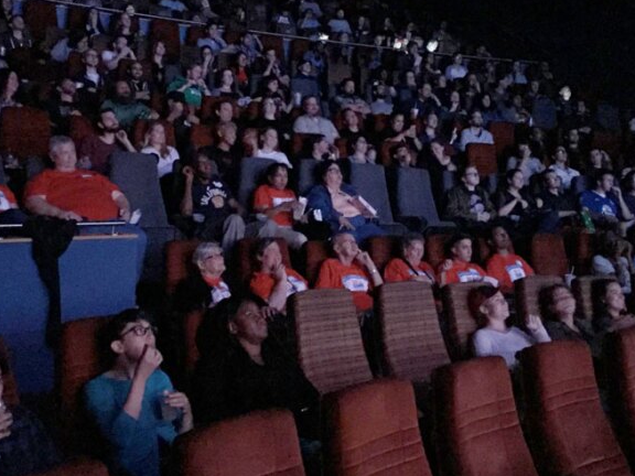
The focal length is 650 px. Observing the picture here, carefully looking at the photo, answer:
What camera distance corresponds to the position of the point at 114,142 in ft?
10.8

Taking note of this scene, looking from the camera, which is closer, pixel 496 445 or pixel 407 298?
pixel 496 445

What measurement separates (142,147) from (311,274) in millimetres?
1239

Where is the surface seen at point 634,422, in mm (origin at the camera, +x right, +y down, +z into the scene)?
(917, 533, 1902)

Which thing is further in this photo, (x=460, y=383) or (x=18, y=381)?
(x=18, y=381)

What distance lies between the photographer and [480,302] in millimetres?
2507

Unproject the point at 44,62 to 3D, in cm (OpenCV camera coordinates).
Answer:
(-178, -115, 414)

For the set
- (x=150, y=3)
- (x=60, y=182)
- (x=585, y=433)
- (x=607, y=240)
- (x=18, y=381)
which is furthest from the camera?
(x=150, y=3)

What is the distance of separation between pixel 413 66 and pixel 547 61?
2.22 m

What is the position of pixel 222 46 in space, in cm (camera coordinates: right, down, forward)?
(-80, -161, 536)

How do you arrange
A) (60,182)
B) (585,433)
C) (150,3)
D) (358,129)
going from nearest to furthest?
1. (585,433)
2. (60,182)
3. (358,129)
4. (150,3)

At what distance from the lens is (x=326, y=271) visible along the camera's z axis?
2.72 meters

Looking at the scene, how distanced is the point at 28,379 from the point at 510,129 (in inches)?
173

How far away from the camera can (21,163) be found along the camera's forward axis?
10.1ft

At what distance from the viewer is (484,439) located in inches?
59.1

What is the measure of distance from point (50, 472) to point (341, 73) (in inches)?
212

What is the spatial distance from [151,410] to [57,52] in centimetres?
369

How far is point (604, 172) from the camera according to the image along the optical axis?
15.0 feet

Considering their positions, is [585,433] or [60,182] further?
[60,182]

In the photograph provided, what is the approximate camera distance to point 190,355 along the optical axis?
1839 mm

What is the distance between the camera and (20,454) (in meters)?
1.26

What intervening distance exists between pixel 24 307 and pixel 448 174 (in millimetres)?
2830

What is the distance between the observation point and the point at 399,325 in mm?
2312
